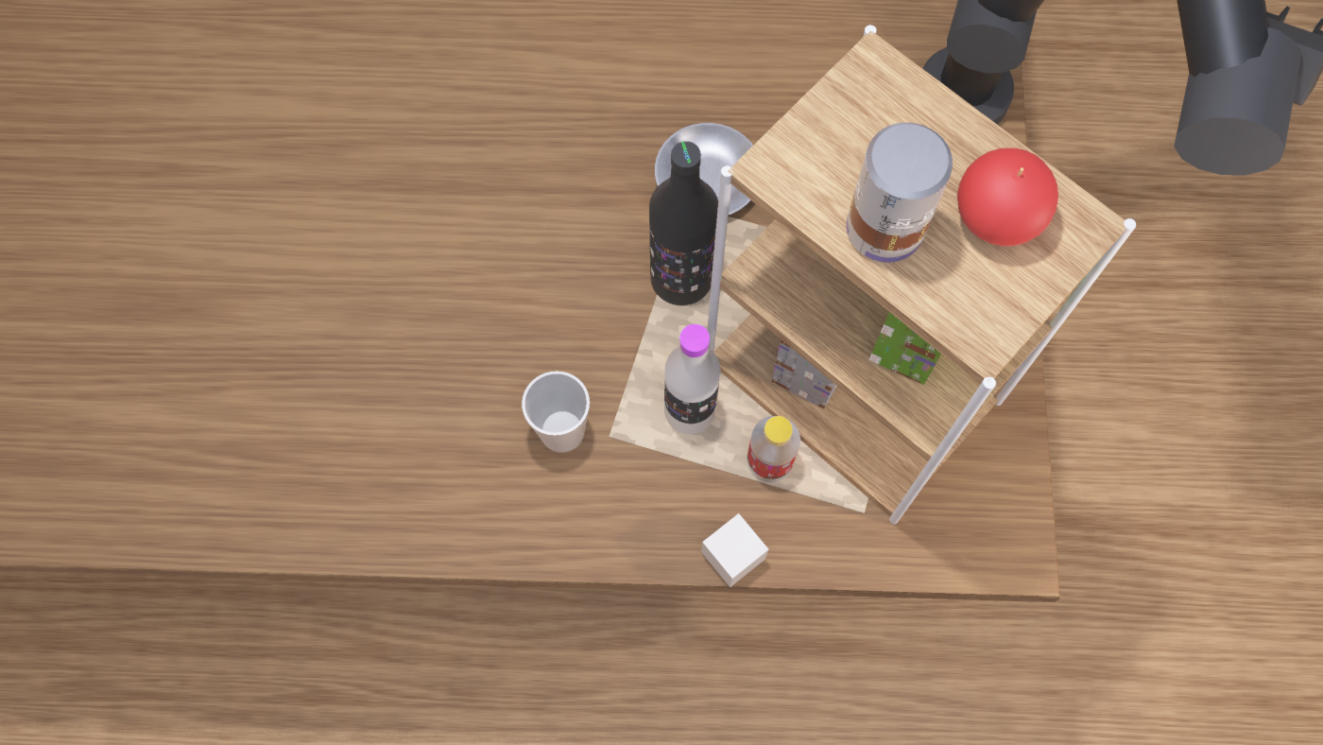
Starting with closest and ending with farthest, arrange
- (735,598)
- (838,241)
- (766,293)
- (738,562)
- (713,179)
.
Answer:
(838,241) < (766,293) < (738,562) < (713,179) < (735,598)

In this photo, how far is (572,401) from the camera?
152.2 cm

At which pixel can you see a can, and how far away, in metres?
(898, 191), 0.998 metres

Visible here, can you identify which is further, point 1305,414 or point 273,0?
point 1305,414

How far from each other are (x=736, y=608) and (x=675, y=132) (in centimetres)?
81.0

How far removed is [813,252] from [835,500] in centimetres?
31.6

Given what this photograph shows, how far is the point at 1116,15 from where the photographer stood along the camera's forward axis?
247.6 cm

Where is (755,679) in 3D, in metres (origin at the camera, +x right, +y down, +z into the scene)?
(0.146, 0.476, 2.062)

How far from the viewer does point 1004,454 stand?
5.062 feet

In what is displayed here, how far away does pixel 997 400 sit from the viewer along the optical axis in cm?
154.6

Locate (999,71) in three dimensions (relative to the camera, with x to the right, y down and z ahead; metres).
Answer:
(0.394, -0.351, 1.550)

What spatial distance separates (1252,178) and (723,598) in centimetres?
121.1

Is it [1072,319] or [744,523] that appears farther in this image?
[1072,319]

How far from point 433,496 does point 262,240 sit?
1.303 feet

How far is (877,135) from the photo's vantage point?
101.5cm

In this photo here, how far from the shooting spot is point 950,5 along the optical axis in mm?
1753

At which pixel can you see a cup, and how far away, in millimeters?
(557, 409), 1550 millimeters

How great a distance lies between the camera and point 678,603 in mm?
2102

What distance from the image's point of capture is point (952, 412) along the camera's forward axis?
1.30 meters
